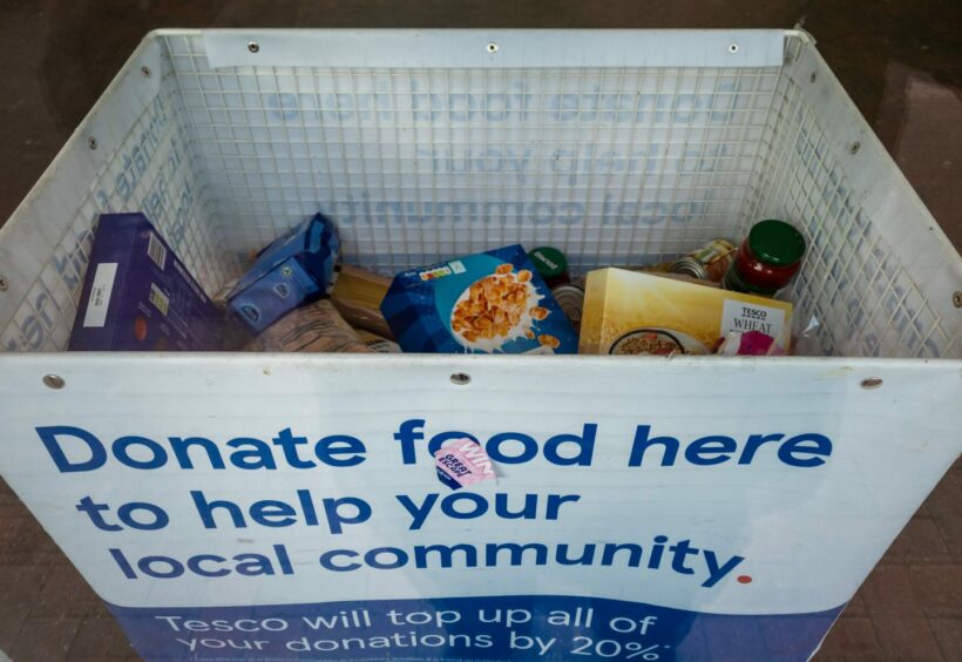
Question: Hey, how wide's the purple box at pixel (x=141, y=295)? I need it in millimeters. A rough figure will do.
Answer: 148 mm

Question: Hey, how wide's the glass jar with red lid? I need it in millimeters. A rough figure will do.
Answer: 66 mm

Question: Give the depth of the blue cereal box at pixel (x=478, y=308) relative to the camera. I need it in millimeters. A rough figure will do.
Answer: 1271 mm

